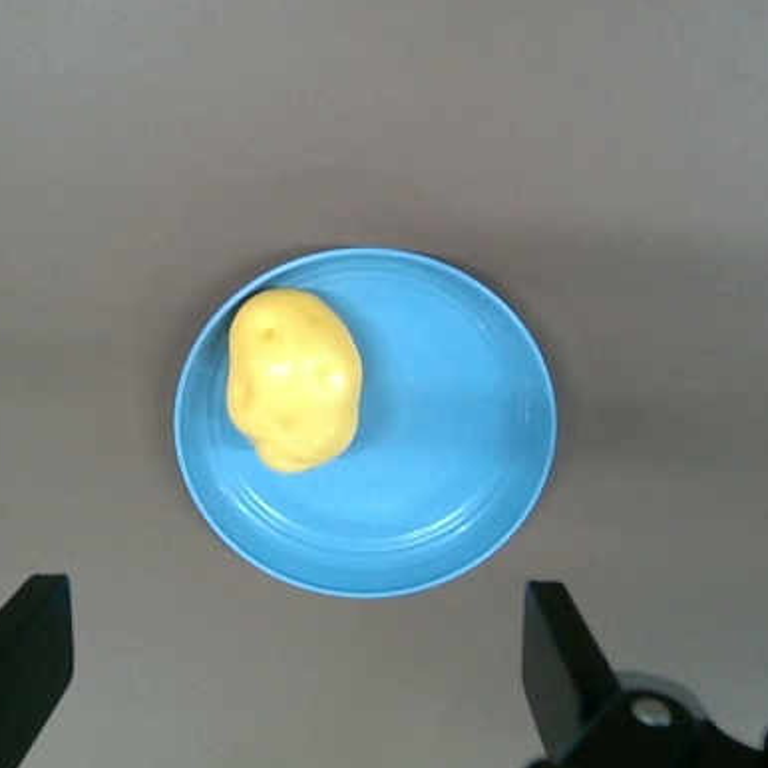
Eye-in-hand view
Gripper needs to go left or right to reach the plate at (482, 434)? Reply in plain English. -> right
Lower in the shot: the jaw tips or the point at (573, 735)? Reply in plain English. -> The point at (573, 735) is lower in the shot.
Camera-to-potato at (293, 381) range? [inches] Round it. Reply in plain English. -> The potato at (293, 381) sits about 14 inches away.
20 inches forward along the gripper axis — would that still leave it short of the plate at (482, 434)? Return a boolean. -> False
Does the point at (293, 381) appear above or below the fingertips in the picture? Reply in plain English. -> The point at (293, 381) appears above the fingertips in the picture.
